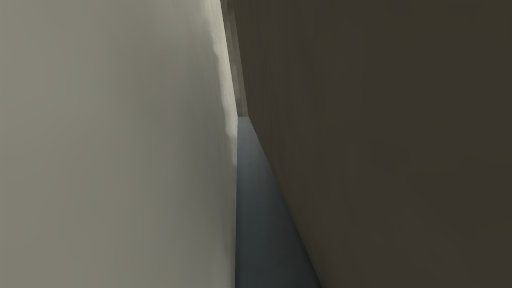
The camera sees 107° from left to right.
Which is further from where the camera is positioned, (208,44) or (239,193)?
(239,193)

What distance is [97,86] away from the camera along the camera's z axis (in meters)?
0.208

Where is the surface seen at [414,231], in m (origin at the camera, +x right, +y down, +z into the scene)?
(0.257, 0.142, 0.312)

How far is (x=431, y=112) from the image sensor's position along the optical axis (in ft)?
0.840

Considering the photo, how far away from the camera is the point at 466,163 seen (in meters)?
0.224

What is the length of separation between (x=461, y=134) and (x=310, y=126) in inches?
19.79

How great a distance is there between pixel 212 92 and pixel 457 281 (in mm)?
1136

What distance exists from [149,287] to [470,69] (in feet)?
1.497

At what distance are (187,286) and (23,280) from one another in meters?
0.313

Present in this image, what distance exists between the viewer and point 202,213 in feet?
1.798

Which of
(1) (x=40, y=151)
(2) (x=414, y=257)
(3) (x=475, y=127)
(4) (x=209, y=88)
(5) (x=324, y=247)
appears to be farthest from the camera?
(4) (x=209, y=88)

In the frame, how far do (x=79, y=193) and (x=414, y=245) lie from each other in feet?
1.500

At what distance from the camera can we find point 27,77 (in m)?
0.140

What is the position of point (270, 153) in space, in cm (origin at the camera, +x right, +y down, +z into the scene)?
(15.6, 10.2, 207.1)

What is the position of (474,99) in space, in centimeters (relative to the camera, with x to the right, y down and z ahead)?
(23.5, -4.8, 20.7)

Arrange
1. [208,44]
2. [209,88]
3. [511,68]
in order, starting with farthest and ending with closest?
[208,44] → [209,88] → [511,68]

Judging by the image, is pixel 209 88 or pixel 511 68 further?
pixel 209 88

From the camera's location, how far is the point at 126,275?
21.1 centimetres

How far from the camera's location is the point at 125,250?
0.705 feet

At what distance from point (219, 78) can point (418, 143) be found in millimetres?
1691

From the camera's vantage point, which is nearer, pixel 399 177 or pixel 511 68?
pixel 511 68

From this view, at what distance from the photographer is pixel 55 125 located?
155mm

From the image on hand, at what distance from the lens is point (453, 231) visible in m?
0.250
